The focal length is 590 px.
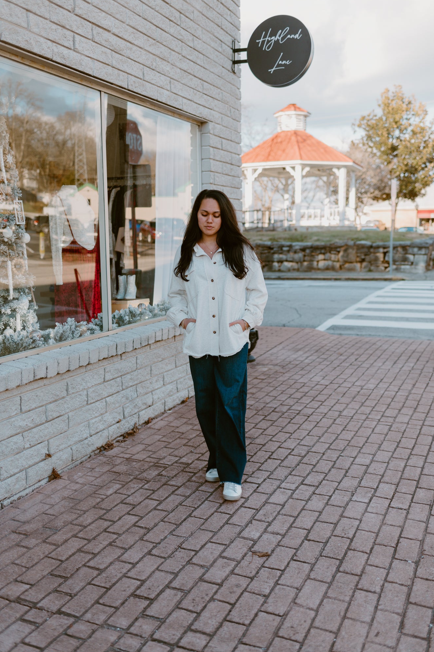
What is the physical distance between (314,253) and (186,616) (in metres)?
20.3

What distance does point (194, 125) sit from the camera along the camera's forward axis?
19.9 feet

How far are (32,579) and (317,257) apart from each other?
20.2m

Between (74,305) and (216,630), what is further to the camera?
(74,305)

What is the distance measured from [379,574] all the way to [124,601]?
4.09 feet

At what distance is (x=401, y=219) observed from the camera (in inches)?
2847

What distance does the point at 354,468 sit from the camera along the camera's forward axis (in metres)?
4.24

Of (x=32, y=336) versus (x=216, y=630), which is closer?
(x=216, y=630)

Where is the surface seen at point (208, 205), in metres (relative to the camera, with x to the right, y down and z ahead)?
(-0.05, -0.73, 3.59)

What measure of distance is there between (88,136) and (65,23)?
0.92 metres

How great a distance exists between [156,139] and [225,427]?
3086mm

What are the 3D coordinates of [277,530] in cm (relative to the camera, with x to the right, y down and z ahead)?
(34, 116, 336)

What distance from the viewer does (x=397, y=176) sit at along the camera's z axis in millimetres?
35475

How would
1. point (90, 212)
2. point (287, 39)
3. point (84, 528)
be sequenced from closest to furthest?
1. point (84, 528)
2. point (90, 212)
3. point (287, 39)

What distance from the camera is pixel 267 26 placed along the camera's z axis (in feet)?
19.8

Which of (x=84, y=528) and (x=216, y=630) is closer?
(x=216, y=630)

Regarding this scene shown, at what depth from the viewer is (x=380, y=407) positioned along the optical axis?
5.69m

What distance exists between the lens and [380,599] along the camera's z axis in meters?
2.73

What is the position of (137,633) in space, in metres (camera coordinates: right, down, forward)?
(-0.34, 1.30, 2.52)

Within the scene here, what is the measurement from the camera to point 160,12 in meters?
5.02

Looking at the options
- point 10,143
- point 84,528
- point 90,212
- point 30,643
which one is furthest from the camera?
point 90,212

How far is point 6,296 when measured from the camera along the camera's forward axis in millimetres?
4009

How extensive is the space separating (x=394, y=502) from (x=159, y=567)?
1.57m
